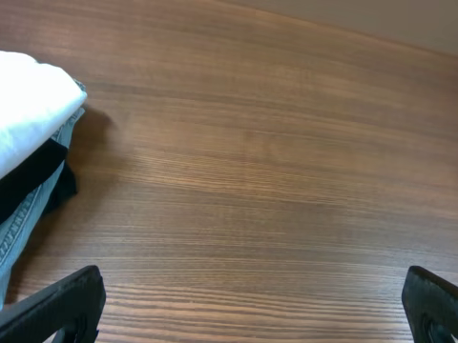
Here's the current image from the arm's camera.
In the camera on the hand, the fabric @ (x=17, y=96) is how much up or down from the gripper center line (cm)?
up by 1.7 centimeters
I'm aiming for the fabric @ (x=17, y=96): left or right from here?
left
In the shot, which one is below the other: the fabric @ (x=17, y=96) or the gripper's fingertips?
the gripper's fingertips
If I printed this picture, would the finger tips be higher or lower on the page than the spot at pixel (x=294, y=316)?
higher
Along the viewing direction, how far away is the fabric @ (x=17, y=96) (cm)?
25.4 centimeters
